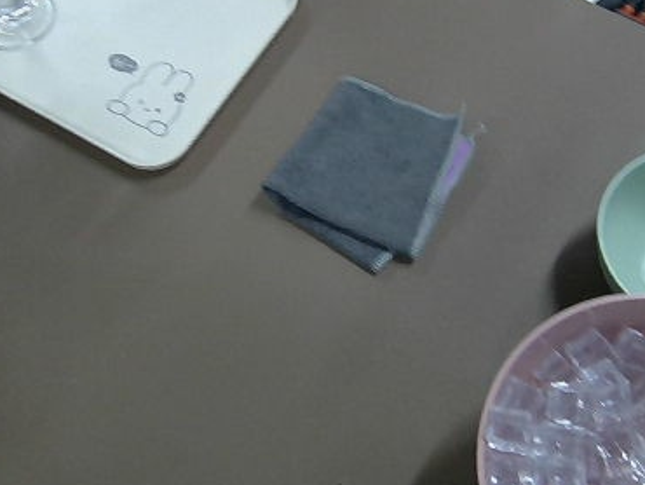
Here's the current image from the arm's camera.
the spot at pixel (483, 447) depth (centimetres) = 43.0
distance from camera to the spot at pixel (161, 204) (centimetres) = 62.3
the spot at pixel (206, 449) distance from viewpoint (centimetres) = 53.8
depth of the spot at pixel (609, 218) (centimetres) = 54.0
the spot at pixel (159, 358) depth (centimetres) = 56.8
